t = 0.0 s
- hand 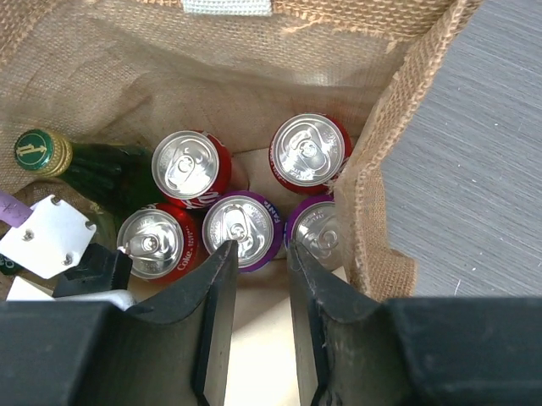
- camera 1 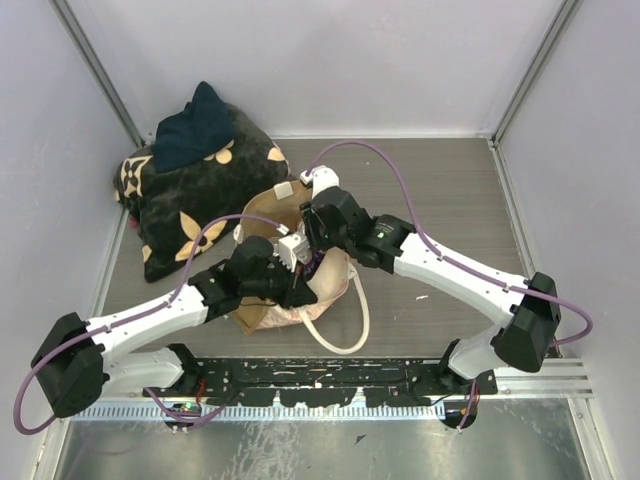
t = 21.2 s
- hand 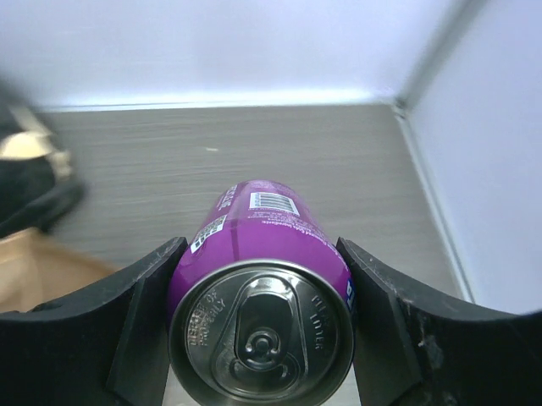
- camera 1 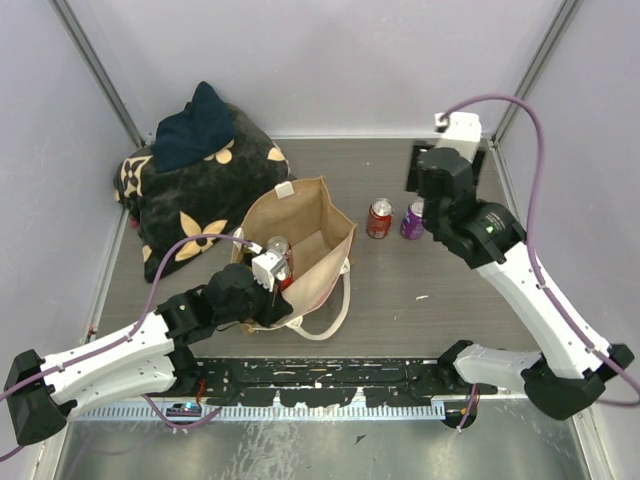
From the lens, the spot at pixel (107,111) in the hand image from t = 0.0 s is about 240 mm away.
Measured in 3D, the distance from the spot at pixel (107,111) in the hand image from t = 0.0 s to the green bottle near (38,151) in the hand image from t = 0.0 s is 63 mm.
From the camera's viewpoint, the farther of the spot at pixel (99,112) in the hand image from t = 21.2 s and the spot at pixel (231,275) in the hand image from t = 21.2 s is the spot at pixel (99,112) in the hand image from t = 21.2 s.
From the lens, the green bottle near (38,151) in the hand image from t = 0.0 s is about 192 mm away.
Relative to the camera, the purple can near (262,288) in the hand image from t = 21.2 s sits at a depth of 92 mm.
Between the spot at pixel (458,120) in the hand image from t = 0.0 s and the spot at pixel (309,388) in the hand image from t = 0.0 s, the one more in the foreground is the spot at pixel (309,388) in the hand image from t = 0.0 s.
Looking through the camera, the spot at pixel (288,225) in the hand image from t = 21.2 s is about 108 mm away.
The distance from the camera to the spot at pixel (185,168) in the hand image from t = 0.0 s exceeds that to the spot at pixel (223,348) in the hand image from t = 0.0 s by 151 mm.
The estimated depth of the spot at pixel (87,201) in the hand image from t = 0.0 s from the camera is 266 mm.
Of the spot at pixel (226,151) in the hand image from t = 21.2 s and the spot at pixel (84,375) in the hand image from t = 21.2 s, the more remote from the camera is the spot at pixel (226,151) in the hand image from t = 21.2 s.
